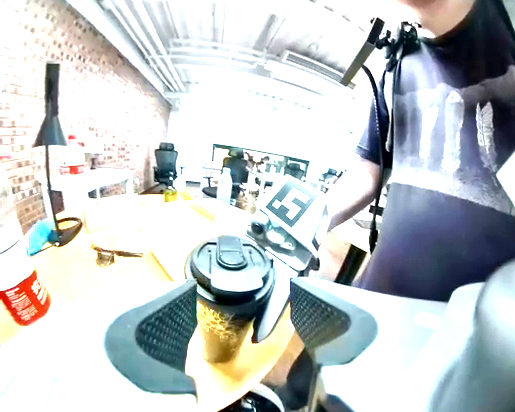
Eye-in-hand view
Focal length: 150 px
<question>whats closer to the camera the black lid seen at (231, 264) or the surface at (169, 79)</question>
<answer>black lid seen at (231, 264)</answer>
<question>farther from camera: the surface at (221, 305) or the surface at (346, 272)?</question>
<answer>surface at (346, 272)</answer>
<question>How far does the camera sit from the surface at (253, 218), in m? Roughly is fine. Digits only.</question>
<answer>0.2</answer>
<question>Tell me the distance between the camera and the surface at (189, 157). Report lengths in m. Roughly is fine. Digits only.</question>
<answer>4.3</answer>
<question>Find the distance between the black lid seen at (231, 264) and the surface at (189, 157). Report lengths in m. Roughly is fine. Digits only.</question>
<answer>4.8</answer>
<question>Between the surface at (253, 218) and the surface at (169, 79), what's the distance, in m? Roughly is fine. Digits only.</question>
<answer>4.1</answer>
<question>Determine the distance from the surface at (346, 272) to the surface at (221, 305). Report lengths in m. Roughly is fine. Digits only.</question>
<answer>1.3</answer>
